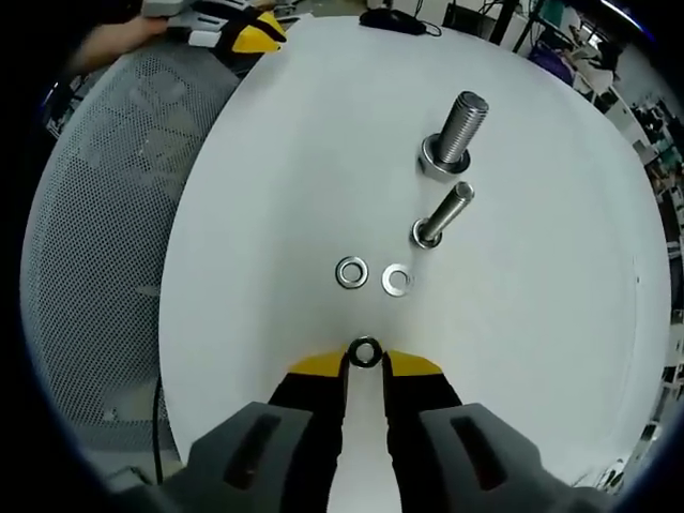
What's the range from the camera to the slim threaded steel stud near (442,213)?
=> 99 mm
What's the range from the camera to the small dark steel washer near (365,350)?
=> 125 mm
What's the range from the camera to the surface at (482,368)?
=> 116 mm
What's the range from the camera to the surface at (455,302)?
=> 128 mm
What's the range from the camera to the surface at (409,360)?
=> 96 mm
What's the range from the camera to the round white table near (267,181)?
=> 154 mm
